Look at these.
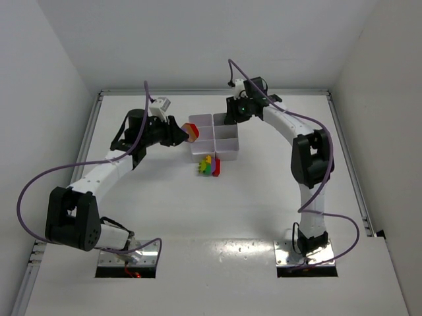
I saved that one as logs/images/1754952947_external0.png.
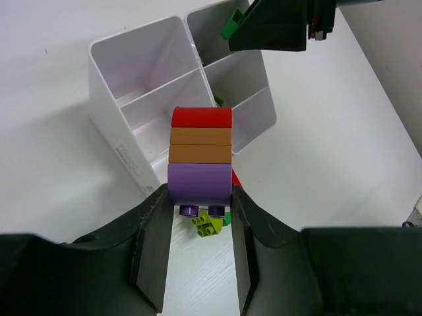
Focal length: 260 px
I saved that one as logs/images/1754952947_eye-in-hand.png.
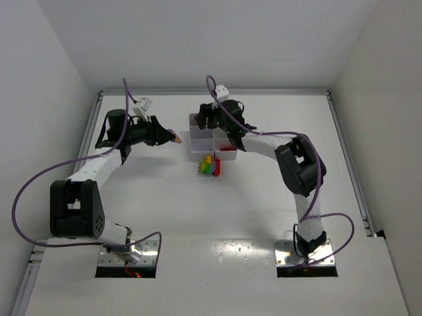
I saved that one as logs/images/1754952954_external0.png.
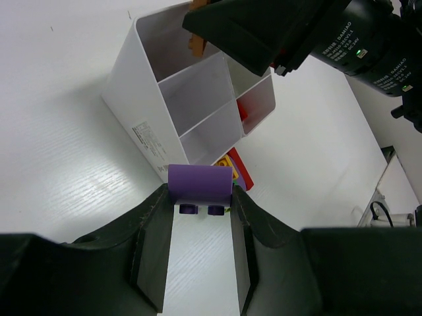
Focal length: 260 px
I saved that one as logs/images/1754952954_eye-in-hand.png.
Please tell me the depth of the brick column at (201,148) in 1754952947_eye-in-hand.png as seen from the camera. ~12.9cm
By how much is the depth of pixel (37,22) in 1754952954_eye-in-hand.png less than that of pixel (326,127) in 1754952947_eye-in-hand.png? 22.1cm
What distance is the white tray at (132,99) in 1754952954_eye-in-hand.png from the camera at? ~26.0cm
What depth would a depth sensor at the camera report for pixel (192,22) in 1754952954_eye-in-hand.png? ~21.3cm
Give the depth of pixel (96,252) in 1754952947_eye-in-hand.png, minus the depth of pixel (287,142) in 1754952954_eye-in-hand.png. -44.1cm
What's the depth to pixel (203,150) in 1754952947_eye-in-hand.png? ~12.8cm
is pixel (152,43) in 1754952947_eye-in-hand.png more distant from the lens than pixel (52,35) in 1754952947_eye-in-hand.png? nope
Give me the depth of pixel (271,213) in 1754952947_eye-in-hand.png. ~39.8cm
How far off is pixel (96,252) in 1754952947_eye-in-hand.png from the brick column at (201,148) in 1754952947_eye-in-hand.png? ~8.4cm
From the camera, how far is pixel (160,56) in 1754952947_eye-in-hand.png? ~28.3cm
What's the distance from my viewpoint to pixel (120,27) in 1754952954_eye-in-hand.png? ~34.1cm
